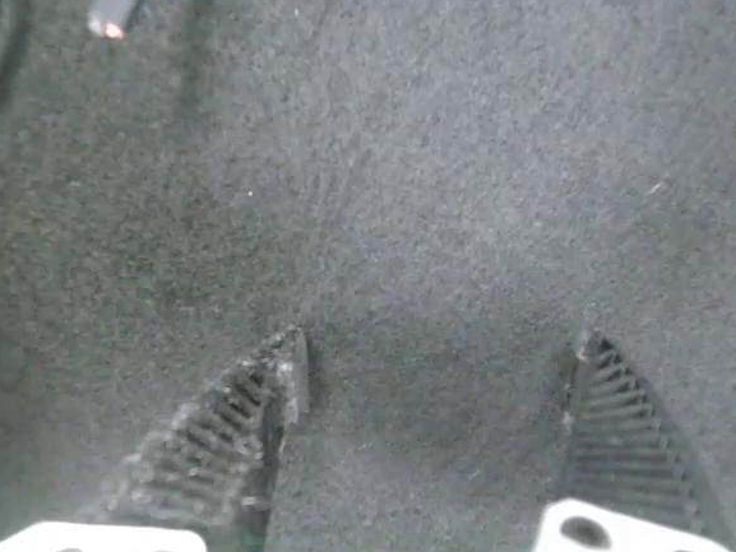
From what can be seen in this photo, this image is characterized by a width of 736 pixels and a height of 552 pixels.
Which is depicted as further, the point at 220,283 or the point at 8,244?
the point at 220,283

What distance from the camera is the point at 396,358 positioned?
139 millimetres

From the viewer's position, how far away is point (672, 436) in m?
0.10

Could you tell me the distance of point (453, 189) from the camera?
0.387 feet

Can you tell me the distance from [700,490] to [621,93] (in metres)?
0.07

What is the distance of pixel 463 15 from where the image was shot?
10.5 centimetres

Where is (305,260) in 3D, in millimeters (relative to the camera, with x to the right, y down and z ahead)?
(-14, -4, 132)

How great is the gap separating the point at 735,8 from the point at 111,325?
0.14 meters

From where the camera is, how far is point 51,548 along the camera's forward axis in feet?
0.26

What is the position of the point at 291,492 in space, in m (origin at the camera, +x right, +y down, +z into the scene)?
(-0.019, 0.052, 0.141)

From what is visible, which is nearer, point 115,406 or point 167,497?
point 167,497

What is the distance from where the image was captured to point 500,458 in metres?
0.14

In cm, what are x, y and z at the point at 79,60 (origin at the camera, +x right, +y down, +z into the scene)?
(-5.2, -3.9, 10.3)

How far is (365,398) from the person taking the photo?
14.2 centimetres

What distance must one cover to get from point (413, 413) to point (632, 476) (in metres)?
0.06

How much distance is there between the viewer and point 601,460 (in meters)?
0.10

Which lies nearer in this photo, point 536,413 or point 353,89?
point 353,89

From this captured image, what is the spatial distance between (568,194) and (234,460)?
81 mm

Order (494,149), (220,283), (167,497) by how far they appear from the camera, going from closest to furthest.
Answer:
1. (167,497)
2. (494,149)
3. (220,283)

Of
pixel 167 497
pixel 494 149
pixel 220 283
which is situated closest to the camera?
pixel 167 497

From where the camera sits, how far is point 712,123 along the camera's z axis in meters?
0.11

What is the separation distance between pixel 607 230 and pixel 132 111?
0.316ft

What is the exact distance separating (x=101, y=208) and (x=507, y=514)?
0.393ft
